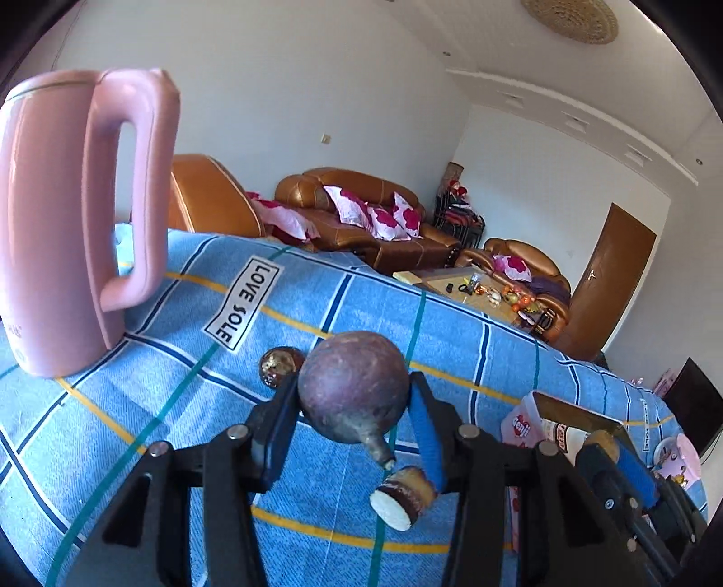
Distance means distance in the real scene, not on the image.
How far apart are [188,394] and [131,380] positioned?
4.9 centimetres

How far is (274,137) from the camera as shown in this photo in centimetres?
191.9

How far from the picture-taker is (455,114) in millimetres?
3288

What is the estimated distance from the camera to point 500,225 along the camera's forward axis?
363.6 cm

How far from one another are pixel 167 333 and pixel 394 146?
11.158 ft

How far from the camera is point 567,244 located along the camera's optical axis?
3.043 metres

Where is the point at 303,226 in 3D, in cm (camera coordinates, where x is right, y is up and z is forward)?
(-24.4, 40.5, 130.5)

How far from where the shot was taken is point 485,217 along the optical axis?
3.768 meters

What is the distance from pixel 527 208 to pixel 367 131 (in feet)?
8.519

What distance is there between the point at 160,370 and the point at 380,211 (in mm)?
2525

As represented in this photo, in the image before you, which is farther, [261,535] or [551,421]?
[551,421]

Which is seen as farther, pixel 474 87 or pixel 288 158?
pixel 474 87

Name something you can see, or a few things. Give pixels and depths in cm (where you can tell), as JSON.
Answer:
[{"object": "blue checked cloth", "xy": [316, 289], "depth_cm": 25.5}, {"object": "tall pink kettle", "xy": [68, 226]}, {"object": "small dark shiny fruit", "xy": [280, 366], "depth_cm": 19.3}]

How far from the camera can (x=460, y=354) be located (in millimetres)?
254

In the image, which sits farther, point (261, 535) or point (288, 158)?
point (288, 158)

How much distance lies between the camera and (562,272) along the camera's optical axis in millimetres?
3158

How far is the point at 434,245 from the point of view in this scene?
2884 mm

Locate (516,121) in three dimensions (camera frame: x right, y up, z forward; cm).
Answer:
(257.5, 295.5, 303.9)
